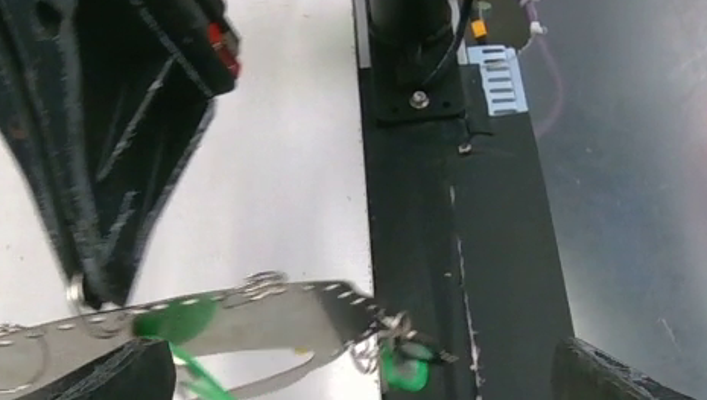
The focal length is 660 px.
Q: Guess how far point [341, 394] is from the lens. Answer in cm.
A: 41 centimeters
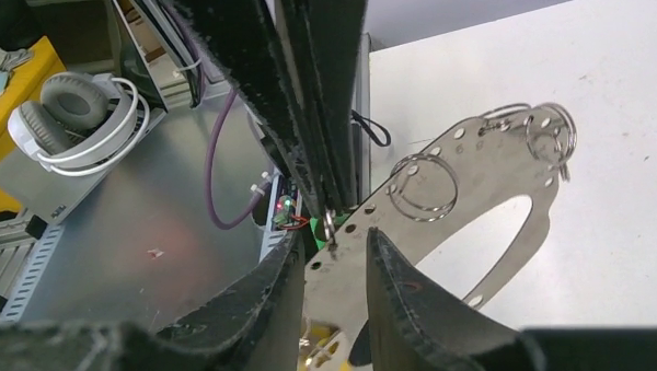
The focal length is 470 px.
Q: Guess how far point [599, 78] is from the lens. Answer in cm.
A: 53 centimeters
